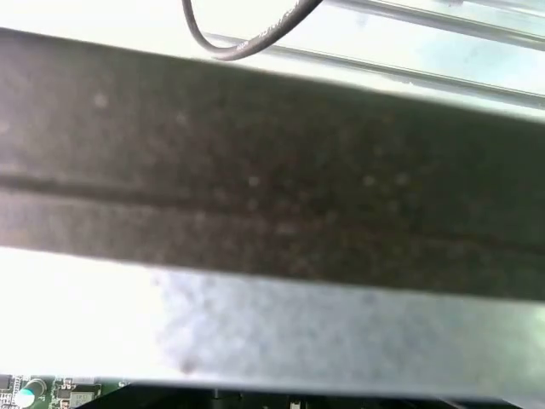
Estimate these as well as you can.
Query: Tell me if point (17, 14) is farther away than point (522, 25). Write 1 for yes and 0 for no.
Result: 0
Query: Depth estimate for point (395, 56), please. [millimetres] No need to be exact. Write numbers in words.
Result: two hundred nineteen millimetres
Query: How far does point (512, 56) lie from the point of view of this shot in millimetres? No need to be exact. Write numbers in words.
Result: two hundred thirty millimetres
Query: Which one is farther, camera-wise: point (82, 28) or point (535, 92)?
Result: point (535, 92)
